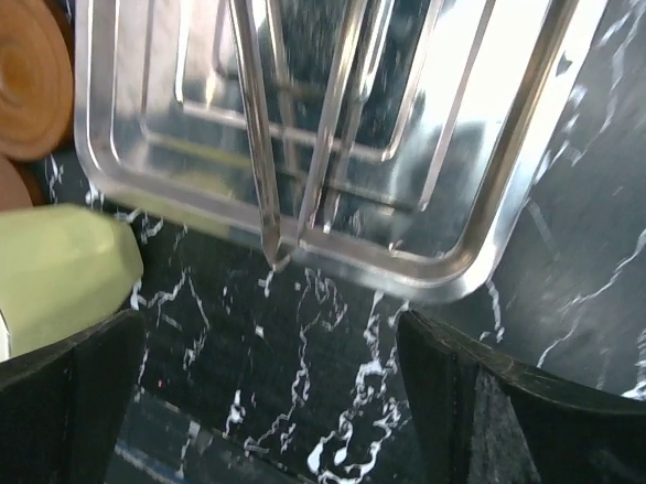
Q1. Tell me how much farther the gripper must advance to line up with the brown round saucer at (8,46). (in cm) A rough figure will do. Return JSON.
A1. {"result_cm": 20}

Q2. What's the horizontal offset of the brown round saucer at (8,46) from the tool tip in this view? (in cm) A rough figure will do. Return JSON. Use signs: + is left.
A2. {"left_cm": 17}

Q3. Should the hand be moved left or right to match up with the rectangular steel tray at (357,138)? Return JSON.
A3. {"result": "right"}

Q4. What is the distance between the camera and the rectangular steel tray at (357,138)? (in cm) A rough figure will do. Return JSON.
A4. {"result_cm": 22}

